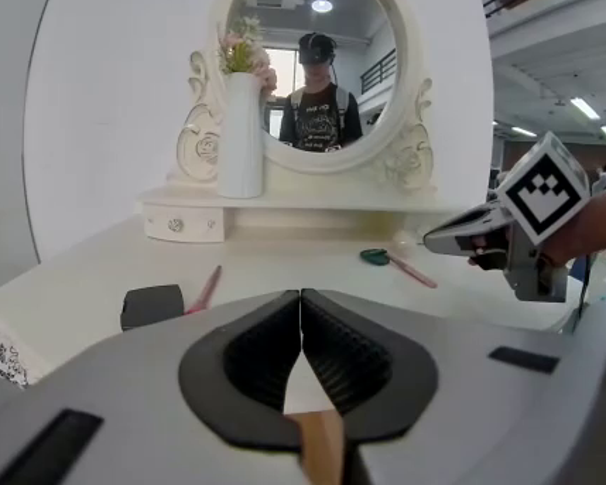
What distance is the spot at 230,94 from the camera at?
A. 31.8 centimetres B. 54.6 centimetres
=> A.
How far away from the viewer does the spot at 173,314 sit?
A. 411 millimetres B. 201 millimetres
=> B.
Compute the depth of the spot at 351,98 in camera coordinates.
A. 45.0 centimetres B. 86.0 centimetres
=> A.
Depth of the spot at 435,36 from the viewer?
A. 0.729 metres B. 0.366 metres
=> B.
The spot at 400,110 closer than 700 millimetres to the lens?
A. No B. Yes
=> B.
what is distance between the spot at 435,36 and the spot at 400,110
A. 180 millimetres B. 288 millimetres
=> B.
